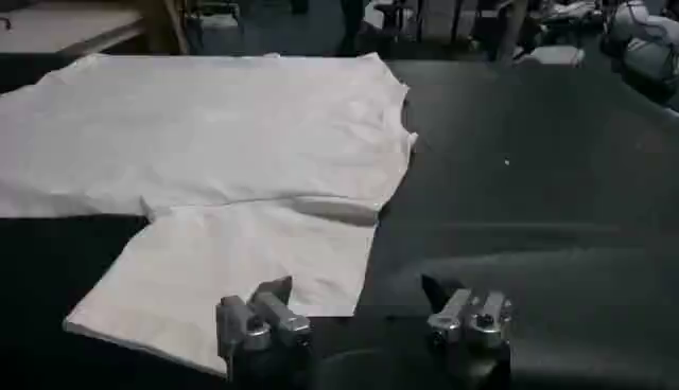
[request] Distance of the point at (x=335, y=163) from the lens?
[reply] 374 millimeters
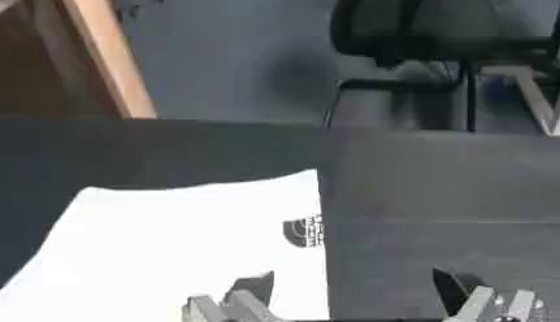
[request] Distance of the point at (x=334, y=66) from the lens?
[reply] 2234 millimeters
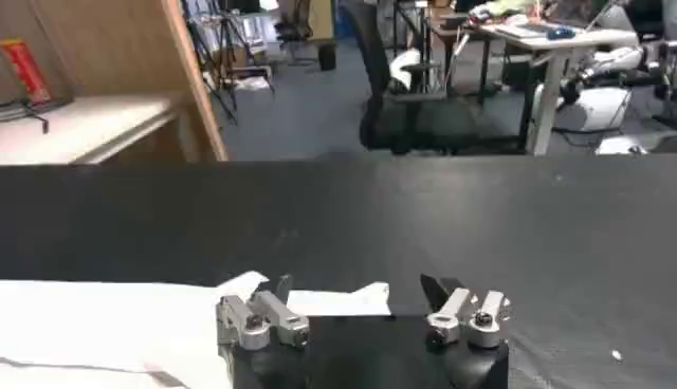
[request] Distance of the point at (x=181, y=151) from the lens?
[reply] 1299 millimeters
